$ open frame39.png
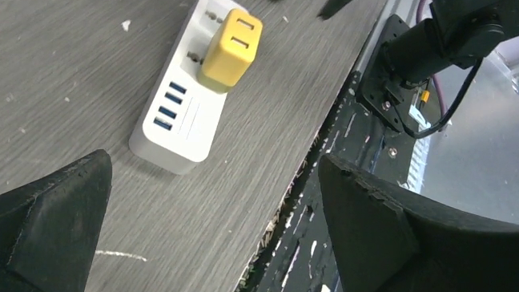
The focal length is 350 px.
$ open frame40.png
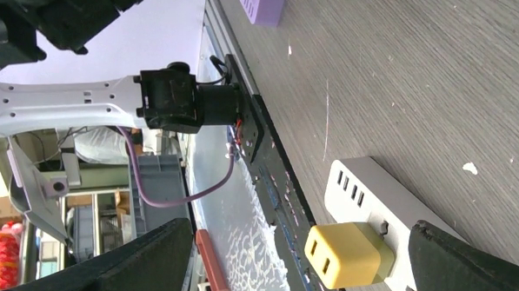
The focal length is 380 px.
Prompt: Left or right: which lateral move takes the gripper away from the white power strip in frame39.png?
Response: Right

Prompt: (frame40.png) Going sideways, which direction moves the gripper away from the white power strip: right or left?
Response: Left

